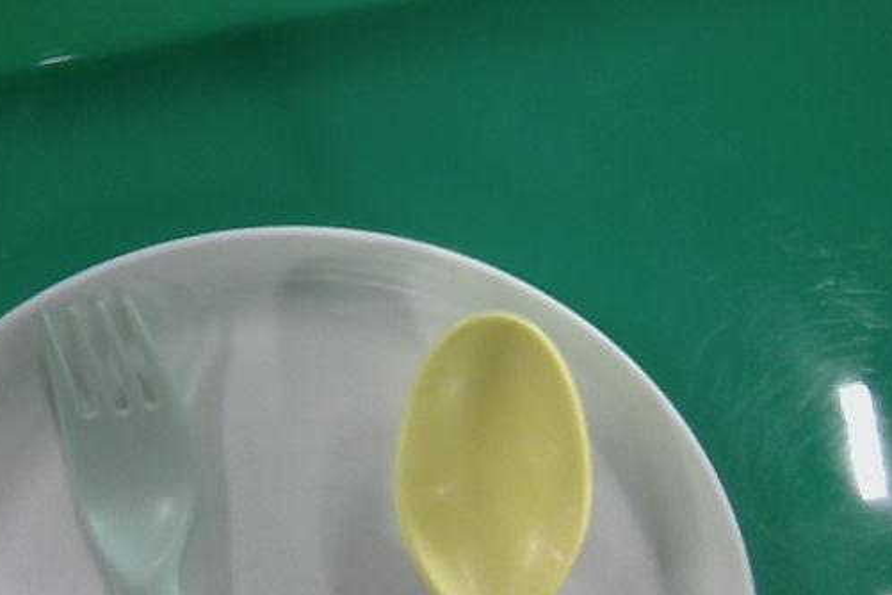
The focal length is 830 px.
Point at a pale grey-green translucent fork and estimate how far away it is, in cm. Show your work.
Location: (130, 453)
Edges: (80, 518), (197, 495)
Span in the image = √((197 - 80)² + (518 - 495)²) = 119 px
Real span ≈ 2.5 cm
Depth = focal length × real span / span in the image = 830 × 2.5 / 119 = 17.4 cm
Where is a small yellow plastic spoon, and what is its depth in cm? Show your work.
Location: (494, 460)
Edges: (397, 511), (588, 511)
Span in the image = 588 - 397 = 191 px
Real span ≈ 3.6 cm
Depth = focal length × real span / span in the image = 830 × 3.6 / 191 = 15.6 cm
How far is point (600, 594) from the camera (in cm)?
18.1
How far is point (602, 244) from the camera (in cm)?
18.0
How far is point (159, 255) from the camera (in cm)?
16.2
